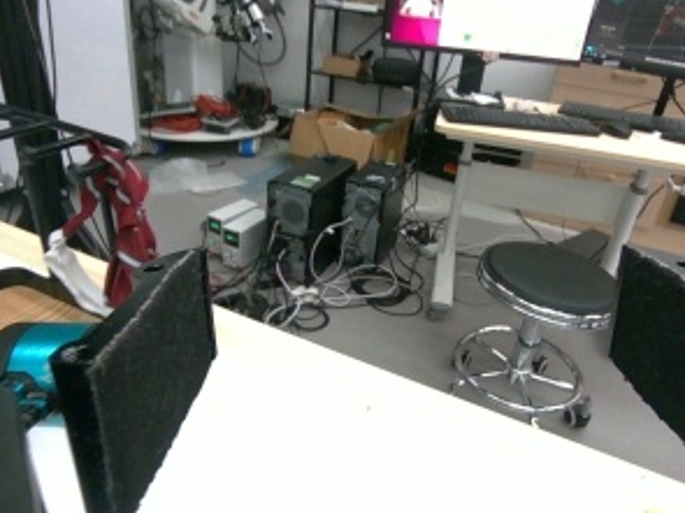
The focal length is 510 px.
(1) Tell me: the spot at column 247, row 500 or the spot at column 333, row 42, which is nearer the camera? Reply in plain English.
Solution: That would be the spot at column 247, row 500.
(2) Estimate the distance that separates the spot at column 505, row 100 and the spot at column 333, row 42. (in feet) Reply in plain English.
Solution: Close to 6 ft.
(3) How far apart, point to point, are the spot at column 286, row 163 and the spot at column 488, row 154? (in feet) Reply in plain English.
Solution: Roughly 4 ft in a straight line.
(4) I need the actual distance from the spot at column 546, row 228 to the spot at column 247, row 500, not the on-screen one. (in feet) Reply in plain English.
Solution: Just about 8 ft.
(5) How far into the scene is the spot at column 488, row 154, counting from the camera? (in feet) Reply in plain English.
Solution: I'd estimate 9 ft.
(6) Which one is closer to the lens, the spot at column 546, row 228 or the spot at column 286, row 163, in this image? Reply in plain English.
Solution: The nearer one is the spot at column 546, row 228.
